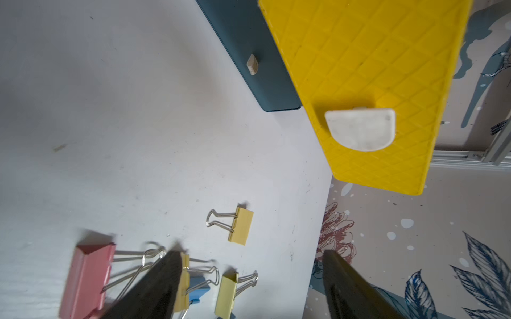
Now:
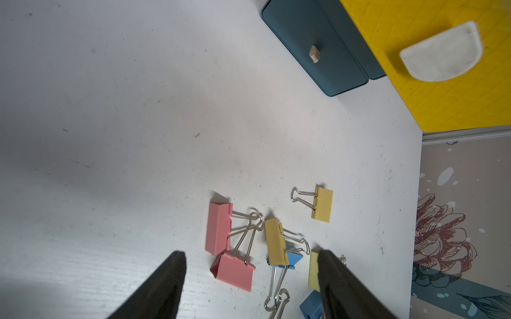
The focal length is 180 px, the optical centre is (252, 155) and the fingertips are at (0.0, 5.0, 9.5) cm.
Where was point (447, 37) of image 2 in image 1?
[369, 116]
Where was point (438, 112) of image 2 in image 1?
[349, 168]
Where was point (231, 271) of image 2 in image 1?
out of view
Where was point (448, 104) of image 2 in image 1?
[357, 165]
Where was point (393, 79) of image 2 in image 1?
[317, 131]
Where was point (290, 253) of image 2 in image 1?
[194, 291]
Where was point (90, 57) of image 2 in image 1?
out of view
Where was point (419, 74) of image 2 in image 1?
[339, 138]
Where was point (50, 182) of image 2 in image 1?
out of view
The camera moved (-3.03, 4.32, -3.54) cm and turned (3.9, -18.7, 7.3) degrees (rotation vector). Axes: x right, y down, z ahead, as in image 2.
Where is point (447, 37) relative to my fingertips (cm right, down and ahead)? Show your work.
In image 1: (369, 116)
Lens distortion: small, but non-square pixels can throw off triangulation
Depth ~ 10.8 cm
Right of the camera ~ 11.8 cm
Down from the camera ~ -6.7 cm
From the fingertips = (right, down, depth) - fingertips = (11.8, -6.7, 10.8) - (0.0, 5.0, 9.5) = (11.8, -11.7, 1.3) cm
Between the fingers? no
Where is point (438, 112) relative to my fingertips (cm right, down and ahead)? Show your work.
In image 1: (349, 168)
Lens distortion: small
With the camera's turn undone = (349, 168) rotated by (-3.9, 18.7, -7.3) degrees = (448, 165)
Shift in y = 165 - 112 = 53 px
Pixels from centre = 165 - 155 = 10 px
Depth = (focal length * move down - pixels from centre * move ahead) / shift = (180 * 4.32 - 10 * (-3.54)) / 53 = (777.6 - (-35.4)) / 53 = 813 / 53 = 15.3 cm
Right of the camera ~ 15.9 cm
Down from the camera ~ -3.5 cm
From the fingertips = (right, down, depth) - fingertips = (15.9, -3.5, 15.3) - (0.0, 5.0, 9.5) = (15.9, -8.5, 5.8) cm
Between the fingers? no
